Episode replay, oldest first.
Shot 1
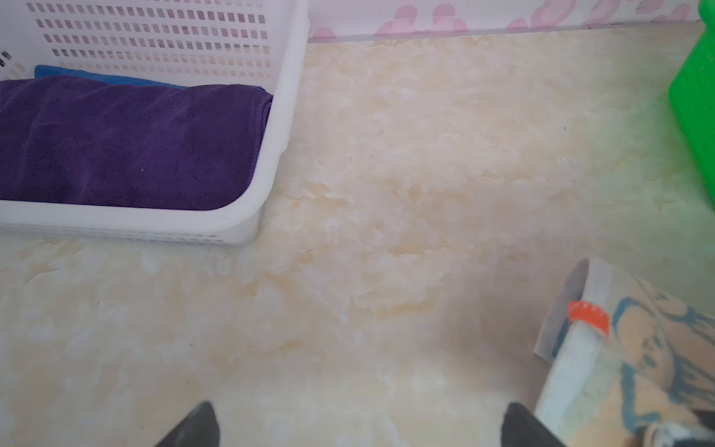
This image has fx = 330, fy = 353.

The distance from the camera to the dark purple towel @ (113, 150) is 306 millimetres.
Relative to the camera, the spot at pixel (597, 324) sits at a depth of 169 millimetres.
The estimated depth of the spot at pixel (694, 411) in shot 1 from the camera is 155 millimetres.
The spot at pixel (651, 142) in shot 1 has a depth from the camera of 377 millimetres.
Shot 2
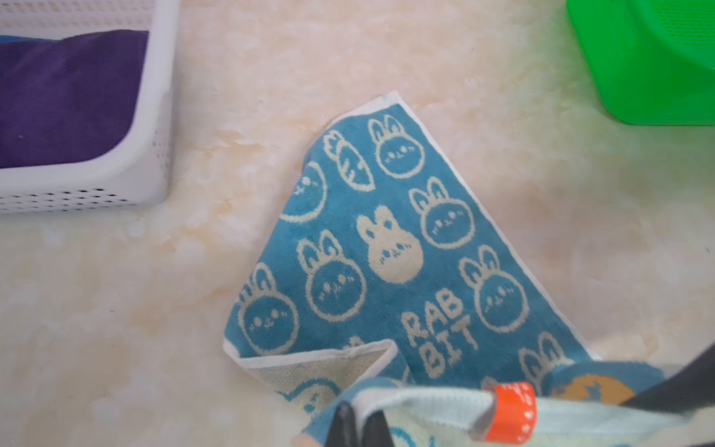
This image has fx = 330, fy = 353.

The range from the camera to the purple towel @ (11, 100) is 282 millimetres.
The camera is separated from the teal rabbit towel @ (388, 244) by 292 millimetres.
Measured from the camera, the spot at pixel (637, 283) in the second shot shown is 293 millimetres away.
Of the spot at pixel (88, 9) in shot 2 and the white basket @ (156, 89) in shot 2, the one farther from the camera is the spot at pixel (88, 9) in shot 2.
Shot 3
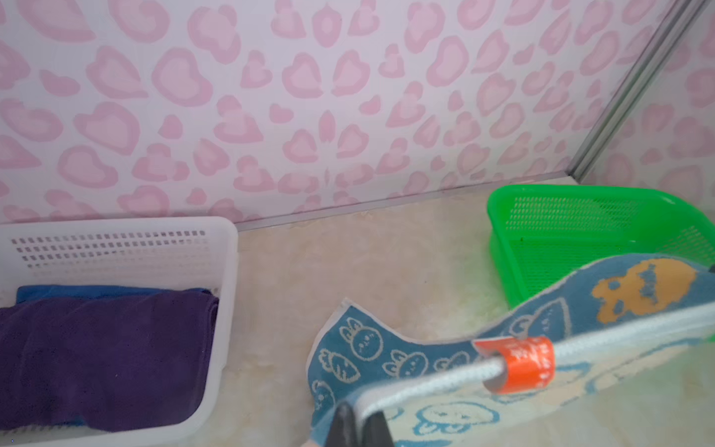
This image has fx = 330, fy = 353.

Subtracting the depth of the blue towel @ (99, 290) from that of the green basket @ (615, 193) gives 105 millimetres.
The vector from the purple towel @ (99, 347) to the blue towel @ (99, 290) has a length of 102 millimetres.
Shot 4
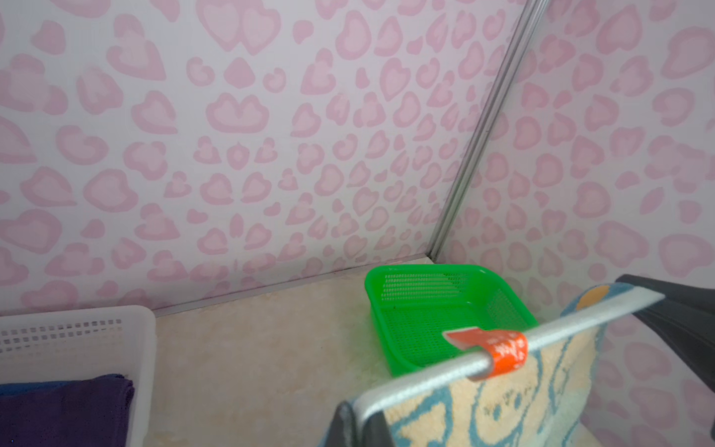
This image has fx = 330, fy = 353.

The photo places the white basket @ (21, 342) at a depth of 482 millimetres.
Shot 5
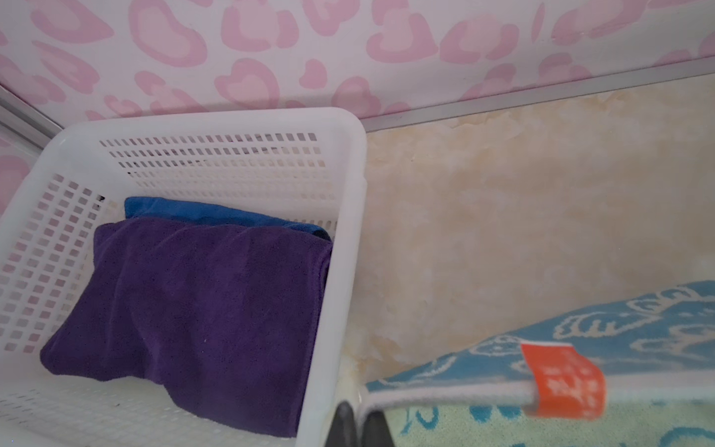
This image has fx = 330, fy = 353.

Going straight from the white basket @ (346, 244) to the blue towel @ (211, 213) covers 218 millimetres.
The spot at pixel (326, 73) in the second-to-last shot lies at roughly 606 millimetres from the camera.
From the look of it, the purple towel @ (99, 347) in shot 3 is 417 millimetres from the camera.
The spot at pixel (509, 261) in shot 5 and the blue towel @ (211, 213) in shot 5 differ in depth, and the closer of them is the spot at pixel (509, 261) in shot 5.
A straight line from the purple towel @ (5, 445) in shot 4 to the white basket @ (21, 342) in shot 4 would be 129 millimetres long.
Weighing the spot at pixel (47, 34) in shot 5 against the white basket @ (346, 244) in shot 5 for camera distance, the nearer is the white basket @ (346, 244) in shot 5.
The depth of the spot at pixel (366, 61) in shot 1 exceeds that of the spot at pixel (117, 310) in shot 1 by 158 millimetres.
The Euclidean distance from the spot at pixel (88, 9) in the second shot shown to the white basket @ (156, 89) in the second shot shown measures 239 millimetres.
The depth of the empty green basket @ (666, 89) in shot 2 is 308 millimetres.
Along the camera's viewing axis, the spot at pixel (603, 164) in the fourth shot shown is 667 millimetres out.
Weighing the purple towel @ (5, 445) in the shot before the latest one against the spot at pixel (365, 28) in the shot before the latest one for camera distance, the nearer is the purple towel @ (5, 445) in the shot before the latest one.
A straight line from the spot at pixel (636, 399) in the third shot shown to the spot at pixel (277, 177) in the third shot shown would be 625 millimetres long.
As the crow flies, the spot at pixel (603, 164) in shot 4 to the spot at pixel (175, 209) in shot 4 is 822 millimetres.
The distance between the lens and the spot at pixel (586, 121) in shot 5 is 329 millimetres.
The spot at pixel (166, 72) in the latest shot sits 372 millimetres from the camera.
